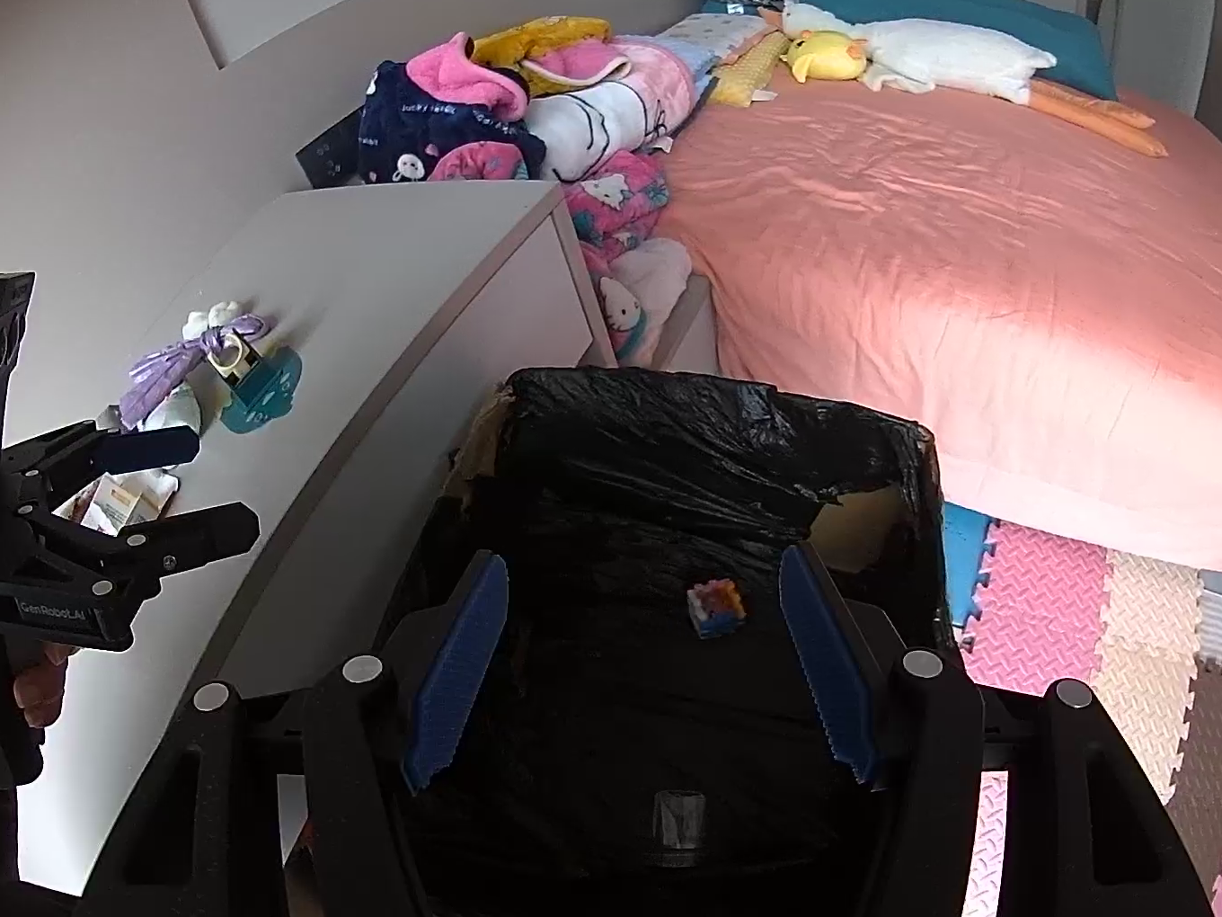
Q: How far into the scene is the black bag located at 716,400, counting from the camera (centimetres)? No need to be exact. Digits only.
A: 38
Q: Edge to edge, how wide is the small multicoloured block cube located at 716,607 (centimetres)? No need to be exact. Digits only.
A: 5
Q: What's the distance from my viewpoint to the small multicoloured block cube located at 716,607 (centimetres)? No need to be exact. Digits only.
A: 45
